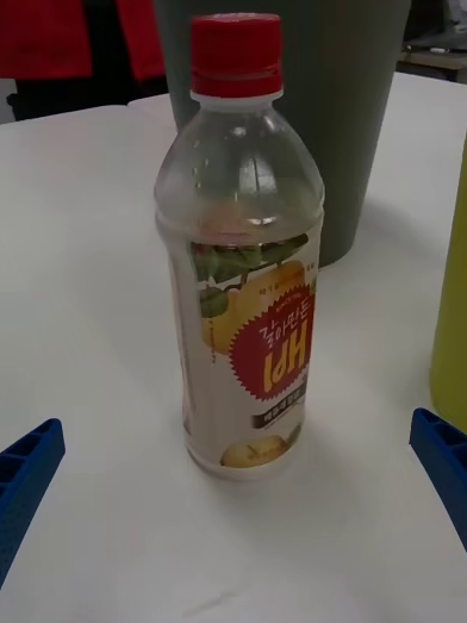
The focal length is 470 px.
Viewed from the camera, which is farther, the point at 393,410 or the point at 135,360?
the point at 135,360

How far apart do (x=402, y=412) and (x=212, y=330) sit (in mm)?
155

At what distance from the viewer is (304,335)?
21.1cm

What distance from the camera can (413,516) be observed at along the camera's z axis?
23.3 cm

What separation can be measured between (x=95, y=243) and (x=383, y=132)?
1.582ft

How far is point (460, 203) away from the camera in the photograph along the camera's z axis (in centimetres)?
22.8

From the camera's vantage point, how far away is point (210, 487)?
0.808 feet

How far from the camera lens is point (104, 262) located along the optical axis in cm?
43.4

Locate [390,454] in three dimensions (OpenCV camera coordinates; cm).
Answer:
(8.7, 7.9, 26.2)

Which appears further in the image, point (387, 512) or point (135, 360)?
point (135, 360)

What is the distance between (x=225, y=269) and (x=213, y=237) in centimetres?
1.3

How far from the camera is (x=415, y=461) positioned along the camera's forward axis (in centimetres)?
25.8

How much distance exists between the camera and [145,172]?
2.025ft

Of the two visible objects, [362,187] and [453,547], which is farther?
[362,187]

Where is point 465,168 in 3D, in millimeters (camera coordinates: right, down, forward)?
(110, -68, 217)

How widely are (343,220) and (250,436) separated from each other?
0.773ft

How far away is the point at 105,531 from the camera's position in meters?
0.225

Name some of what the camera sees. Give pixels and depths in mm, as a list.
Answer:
- table [73,220]: 505 mm
